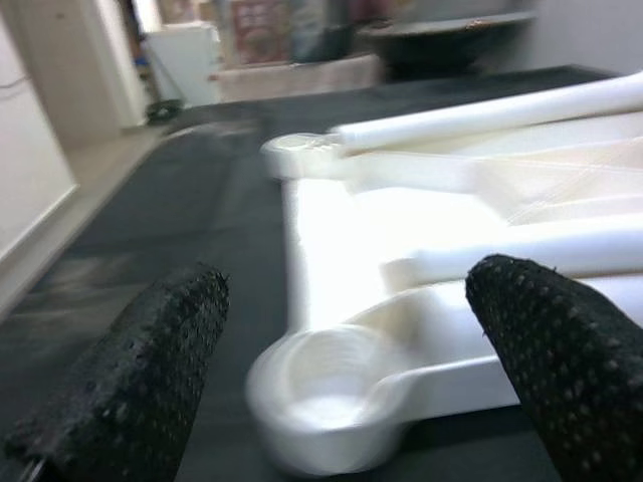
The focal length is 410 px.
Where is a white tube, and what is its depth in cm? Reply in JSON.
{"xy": [436, 125], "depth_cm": 41.9}
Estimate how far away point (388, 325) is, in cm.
18.5
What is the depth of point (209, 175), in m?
0.475
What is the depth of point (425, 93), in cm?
75.9
